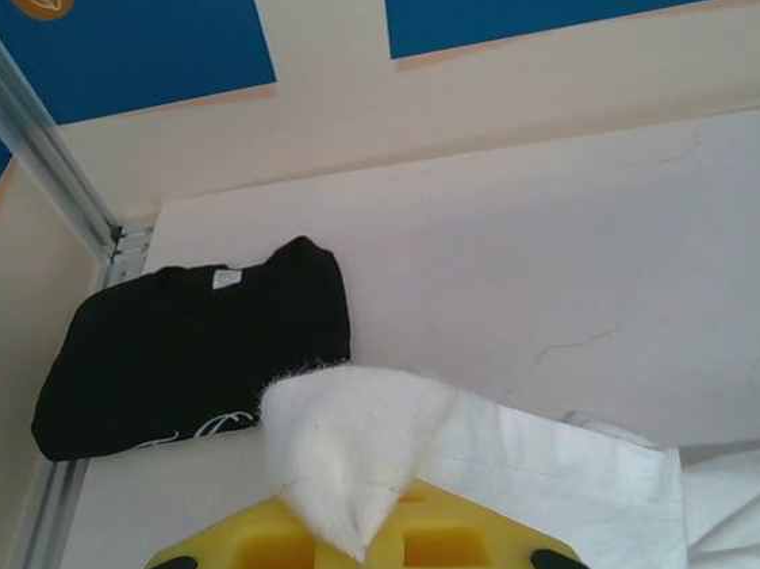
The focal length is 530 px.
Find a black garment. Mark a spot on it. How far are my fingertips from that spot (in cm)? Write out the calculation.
Where the fingertips would meet: pixel (365, 497), depth ≈ 9.4 cm
Black garment: pixel (171, 357), depth ≈ 45.6 cm
Forward = object depth − fingertip depth = 45.6 − 9.4 = 36.2 cm
Right of the fingertips ≈ -16.1 cm
Down from the fingertips ≈ 1.5 cm
Straight-line distance = √(forward² + right² + down²) = √(36.2² + (-16.1)² + 1.5²) = 39.6 cm
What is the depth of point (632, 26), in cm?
55.2
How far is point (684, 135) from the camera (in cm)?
60.0
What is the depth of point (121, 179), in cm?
64.3
